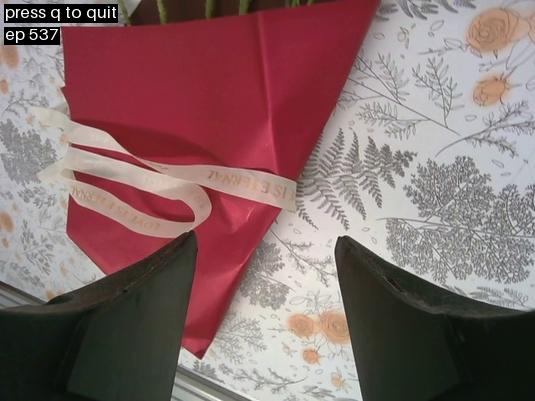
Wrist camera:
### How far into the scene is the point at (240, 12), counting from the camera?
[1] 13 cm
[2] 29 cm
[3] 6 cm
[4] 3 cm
2

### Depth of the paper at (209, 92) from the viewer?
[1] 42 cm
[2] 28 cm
2

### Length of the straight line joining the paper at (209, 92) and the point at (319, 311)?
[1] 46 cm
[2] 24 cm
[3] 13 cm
2

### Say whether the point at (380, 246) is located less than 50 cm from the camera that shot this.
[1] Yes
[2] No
1

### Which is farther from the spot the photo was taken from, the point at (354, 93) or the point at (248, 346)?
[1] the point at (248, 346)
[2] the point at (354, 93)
1

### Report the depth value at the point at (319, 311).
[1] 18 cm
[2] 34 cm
2

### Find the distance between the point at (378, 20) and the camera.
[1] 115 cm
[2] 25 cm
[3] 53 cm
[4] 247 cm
2

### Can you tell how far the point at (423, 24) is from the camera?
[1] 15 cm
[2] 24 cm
2

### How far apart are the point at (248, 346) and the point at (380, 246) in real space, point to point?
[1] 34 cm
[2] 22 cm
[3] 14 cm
2

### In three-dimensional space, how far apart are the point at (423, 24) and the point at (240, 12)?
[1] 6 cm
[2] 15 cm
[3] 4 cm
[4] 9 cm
2

